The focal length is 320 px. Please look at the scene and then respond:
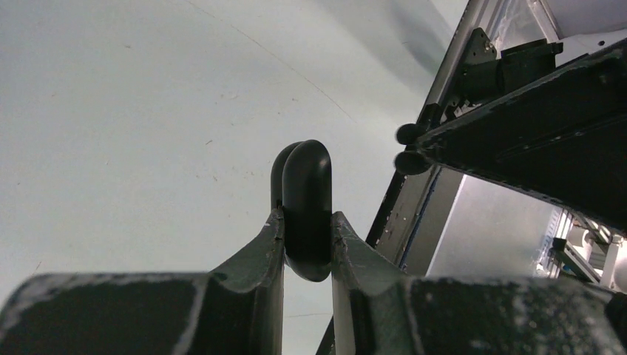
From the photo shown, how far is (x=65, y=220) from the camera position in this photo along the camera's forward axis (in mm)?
265

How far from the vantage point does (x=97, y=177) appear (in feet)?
0.900

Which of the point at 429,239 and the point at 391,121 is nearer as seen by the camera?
the point at 391,121

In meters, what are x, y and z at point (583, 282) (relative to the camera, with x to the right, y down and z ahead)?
(0.674, 0.264, 0.792)

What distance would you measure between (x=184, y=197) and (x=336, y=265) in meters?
0.239

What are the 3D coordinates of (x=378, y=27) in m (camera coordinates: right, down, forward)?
(0.085, -0.203, 0.429)

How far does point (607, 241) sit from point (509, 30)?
671 millimetres

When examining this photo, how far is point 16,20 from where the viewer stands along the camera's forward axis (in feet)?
0.796

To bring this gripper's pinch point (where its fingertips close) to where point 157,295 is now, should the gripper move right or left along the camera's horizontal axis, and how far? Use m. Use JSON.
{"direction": "left", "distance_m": 0.016}

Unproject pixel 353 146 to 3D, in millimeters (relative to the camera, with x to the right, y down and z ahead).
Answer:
(50, -41, 419)

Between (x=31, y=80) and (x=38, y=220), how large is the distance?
0.111m

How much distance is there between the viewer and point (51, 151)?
10.13 inches

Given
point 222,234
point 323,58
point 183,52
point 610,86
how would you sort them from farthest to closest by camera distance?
point 323,58
point 222,234
point 183,52
point 610,86

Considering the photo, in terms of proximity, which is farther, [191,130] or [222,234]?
[222,234]

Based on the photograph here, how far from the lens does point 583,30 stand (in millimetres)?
670

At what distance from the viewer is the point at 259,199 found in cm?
35.4

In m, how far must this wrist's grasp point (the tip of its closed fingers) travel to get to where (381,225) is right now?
0.321

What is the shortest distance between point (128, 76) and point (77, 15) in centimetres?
5.7

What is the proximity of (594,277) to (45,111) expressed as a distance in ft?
3.708

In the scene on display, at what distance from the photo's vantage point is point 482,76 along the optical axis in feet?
1.579

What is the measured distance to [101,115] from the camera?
0.274 meters

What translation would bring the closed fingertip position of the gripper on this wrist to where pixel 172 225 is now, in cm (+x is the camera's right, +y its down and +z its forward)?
(-13.8, 2.8, 15.9)

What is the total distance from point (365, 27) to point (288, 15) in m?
0.113

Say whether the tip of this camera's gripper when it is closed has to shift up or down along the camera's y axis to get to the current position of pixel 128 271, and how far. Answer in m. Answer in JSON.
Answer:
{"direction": "down", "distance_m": 0.067}

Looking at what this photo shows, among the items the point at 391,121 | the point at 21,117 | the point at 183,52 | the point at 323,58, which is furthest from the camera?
the point at 391,121

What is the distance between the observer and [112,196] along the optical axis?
0.922 feet

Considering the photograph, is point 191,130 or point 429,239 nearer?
point 191,130
